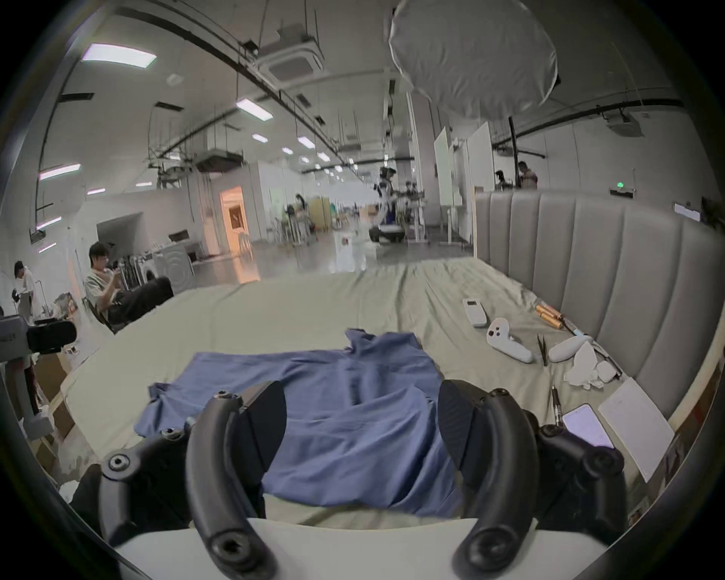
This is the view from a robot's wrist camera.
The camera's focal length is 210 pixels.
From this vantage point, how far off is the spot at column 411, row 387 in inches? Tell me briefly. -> Looks like 14.1 inches.
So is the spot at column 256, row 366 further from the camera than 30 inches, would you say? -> nope
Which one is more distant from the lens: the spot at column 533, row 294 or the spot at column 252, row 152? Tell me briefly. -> I'd go with the spot at column 252, row 152.
